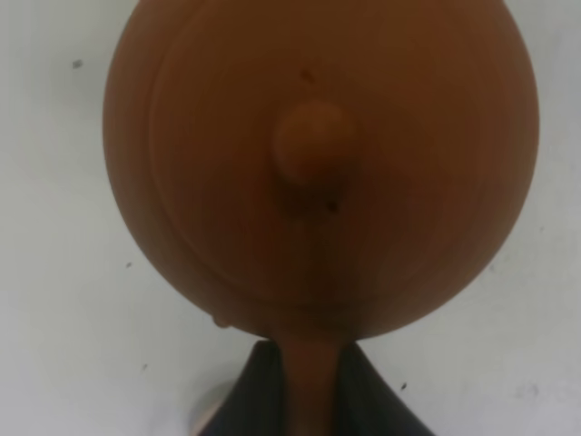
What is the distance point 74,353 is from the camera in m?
0.339

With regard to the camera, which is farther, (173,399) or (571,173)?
(173,399)

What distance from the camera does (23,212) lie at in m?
0.309

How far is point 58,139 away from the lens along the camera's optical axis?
0.971ft

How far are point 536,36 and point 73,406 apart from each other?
13.24 inches

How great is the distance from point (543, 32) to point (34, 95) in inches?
9.57

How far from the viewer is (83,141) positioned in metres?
0.292

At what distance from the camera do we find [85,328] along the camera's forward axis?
13.06 inches

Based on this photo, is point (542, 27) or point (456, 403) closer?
point (542, 27)

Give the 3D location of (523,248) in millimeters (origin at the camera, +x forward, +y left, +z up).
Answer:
(267, -113, -15)

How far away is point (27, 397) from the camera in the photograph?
36.6cm

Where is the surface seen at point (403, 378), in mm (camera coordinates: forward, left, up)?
(338, -70, -99)

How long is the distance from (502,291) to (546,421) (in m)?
0.102

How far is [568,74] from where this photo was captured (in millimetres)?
220

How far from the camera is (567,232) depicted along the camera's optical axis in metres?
0.256

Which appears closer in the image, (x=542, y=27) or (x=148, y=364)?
(x=542, y=27)

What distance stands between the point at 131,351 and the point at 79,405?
0.207 ft

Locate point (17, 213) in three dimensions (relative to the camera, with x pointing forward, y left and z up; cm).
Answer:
(31.0, 15.1, 0.2)

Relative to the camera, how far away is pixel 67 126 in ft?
0.958

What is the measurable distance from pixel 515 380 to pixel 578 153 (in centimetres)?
14.4
